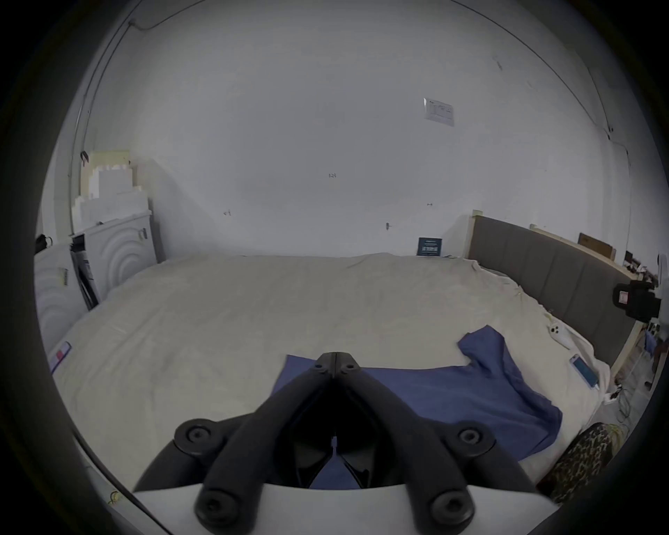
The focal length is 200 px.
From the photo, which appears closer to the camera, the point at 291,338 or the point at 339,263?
the point at 291,338

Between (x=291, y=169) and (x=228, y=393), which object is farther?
(x=291, y=169)

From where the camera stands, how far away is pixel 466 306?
0.605 meters

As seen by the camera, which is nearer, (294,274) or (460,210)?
(294,274)

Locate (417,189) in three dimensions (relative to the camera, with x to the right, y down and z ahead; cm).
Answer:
(49.8, -48.0, 107.4)

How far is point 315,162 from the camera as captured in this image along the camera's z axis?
1.003 meters

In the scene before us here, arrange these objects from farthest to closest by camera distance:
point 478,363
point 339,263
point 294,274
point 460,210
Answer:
1. point 460,210
2. point 339,263
3. point 294,274
4. point 478,363

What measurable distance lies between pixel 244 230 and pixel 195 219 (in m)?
0.380

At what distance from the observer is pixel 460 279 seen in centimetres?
81.9

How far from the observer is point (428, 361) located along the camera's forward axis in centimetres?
40.7

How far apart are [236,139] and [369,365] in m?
1.286

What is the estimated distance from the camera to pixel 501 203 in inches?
43.00

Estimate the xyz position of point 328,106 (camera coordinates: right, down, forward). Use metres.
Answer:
(-0.038, -0.921, 0.878)

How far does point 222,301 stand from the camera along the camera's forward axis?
0.610 metres

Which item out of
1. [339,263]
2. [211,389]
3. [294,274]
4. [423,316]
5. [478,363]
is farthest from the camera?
[339,263]

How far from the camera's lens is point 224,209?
106.4cm

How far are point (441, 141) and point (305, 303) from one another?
1.235m

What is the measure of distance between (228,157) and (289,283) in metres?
0.873

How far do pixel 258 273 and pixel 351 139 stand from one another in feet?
2.871

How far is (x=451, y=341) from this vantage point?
0.461 metres

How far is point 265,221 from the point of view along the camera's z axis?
1.107 m

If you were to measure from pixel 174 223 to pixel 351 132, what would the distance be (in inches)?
51.47

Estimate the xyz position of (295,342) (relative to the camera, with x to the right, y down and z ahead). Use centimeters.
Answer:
(-9.9, 18.4, 46.3)
